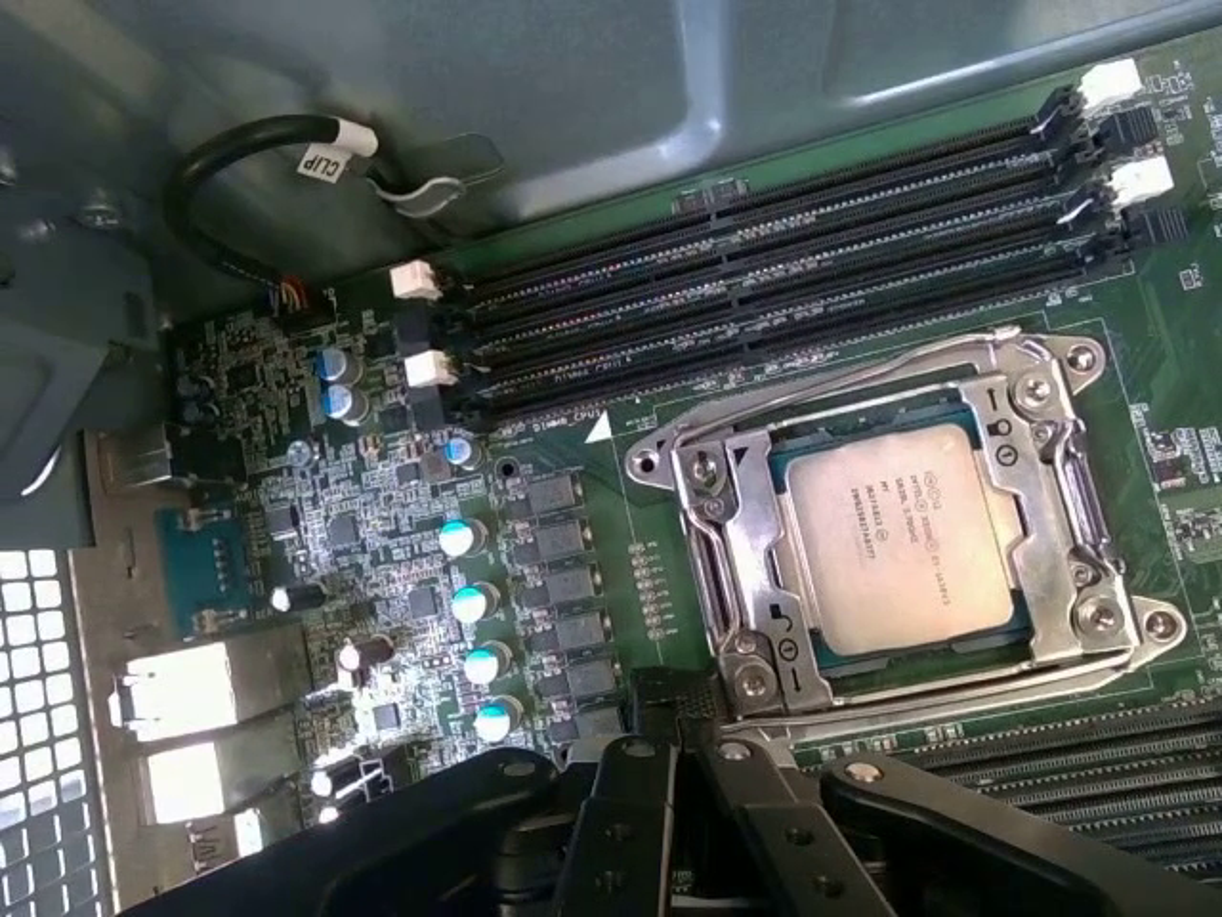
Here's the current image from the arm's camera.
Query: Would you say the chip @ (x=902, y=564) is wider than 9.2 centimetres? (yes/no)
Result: No
